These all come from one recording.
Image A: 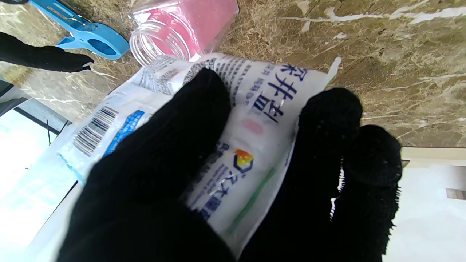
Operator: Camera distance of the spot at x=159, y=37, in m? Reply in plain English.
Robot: That's 0.163 m.
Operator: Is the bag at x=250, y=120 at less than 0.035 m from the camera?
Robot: No.
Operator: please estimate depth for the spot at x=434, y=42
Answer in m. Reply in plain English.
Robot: About 0.218 m.
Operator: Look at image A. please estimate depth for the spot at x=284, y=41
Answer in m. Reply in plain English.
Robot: Around 0.266 m.
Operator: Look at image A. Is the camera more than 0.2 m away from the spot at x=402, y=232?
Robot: Yes.
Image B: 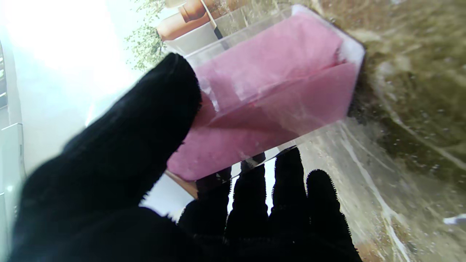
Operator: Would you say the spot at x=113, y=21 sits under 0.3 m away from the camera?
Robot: No.
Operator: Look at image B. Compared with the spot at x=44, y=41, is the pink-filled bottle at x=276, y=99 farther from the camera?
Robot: No.
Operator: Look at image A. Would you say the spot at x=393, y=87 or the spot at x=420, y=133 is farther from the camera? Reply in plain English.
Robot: the spot at x=420, y=133
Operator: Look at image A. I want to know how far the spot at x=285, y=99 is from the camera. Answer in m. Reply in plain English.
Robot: I'd say 0.082 m.
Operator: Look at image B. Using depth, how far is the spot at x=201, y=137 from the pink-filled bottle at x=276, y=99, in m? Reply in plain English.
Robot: Looks like 0.040 m.
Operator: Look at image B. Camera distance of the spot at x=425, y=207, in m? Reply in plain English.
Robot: About 0.099 m from the camera.
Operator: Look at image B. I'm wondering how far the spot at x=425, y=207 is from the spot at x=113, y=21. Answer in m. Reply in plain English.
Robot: Just about 0.837 m.
